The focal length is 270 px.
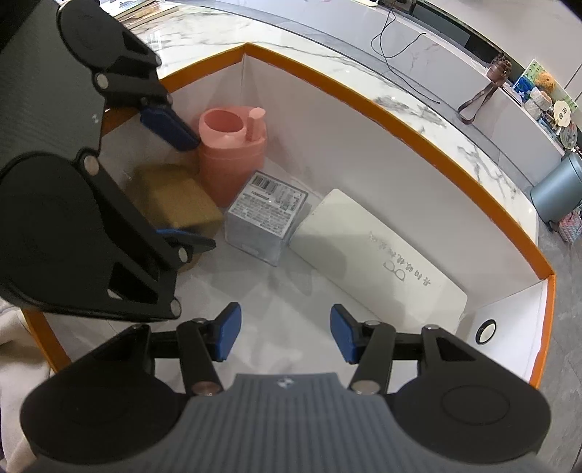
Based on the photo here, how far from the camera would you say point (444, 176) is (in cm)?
15.2

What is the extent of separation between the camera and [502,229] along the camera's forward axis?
0.141 m

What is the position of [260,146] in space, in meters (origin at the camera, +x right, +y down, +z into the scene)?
(-0.018, -0.070, 0.184)

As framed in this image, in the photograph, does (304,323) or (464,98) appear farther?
(464,98)

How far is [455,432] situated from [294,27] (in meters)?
1.964

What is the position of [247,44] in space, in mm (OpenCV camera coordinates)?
(-30, -155, 169)

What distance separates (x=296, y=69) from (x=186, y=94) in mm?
80

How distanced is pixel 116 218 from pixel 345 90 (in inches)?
6.03

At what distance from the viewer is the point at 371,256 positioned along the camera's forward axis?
20.3cm

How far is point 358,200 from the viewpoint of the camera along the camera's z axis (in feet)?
0.729

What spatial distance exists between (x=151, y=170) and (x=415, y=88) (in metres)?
1.572

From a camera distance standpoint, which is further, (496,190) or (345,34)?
(345,34)

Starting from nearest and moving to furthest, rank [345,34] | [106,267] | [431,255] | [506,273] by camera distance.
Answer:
[106,267]
[506,273]
[431,255]
[345,34]

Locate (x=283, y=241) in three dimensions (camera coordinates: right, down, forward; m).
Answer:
(-0.002, -0.002, 0.182)

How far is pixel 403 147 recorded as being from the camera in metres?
0.159

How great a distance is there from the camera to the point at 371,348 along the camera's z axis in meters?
0.080

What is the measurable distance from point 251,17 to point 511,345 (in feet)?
6.949

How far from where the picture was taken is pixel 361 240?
0.679 ft

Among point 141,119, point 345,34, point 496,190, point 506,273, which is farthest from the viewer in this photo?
point 345,34

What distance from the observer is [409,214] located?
0.195m

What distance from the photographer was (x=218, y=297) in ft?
0.666

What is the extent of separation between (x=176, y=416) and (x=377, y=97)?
447 millimetres
